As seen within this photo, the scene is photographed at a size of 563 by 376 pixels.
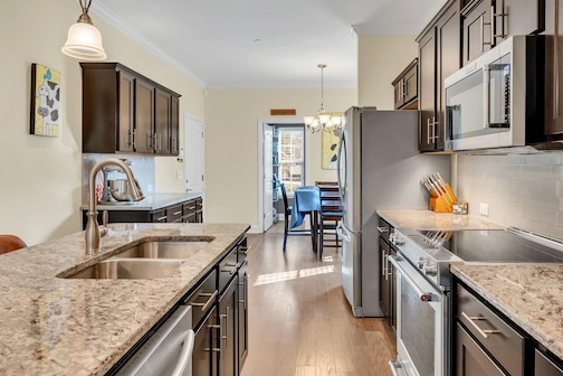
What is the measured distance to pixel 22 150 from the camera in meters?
3.05

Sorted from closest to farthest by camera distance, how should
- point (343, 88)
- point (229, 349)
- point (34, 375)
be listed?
point (34, 375)
point (229, 349)
point (343, 88)

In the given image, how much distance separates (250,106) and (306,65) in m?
1.71

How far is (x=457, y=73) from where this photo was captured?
2.17 metres

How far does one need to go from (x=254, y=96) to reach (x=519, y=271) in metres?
6.58

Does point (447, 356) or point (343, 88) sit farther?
point (343, 88)

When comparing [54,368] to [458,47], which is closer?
[54,368]

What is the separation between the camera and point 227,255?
1.96 m

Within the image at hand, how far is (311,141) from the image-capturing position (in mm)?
7638

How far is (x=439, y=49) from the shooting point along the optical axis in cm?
276

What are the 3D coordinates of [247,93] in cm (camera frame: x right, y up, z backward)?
(-62, 172, -761)

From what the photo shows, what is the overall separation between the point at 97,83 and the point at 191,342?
3257 millimetres

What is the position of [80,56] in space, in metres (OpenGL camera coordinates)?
(-1.03, 0.67, -2.17)

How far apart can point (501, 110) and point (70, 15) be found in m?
3.50

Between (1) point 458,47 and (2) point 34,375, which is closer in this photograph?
(2) point 34,375

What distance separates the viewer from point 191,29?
4.69 m

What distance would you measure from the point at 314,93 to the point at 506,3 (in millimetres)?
5790

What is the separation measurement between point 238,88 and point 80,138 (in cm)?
417

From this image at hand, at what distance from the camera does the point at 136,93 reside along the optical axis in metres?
4.20

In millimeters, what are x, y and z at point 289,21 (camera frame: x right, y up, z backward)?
(91, 1754, -4386)

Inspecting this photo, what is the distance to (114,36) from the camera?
172 inches

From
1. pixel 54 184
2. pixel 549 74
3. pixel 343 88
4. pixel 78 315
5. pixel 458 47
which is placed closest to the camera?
pixel 78 315

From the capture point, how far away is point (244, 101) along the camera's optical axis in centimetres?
762
